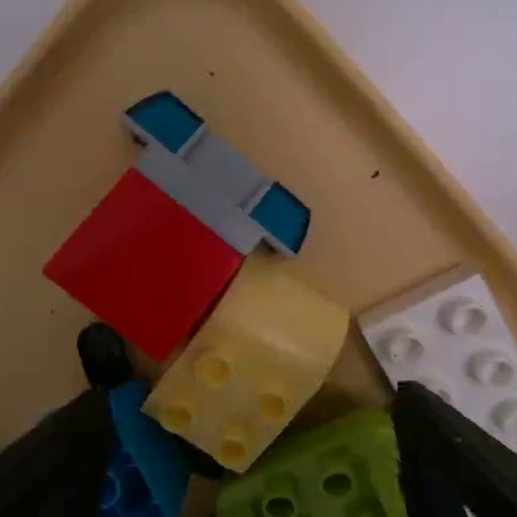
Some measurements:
**How wide do my fingers need to spread to hold the yellow block (cm)?**
3.2

**For this image, determine the depth of the yellow block. Use cm.**
10.5

**Length of the yellow block (longest side) (cm)?**
4.9

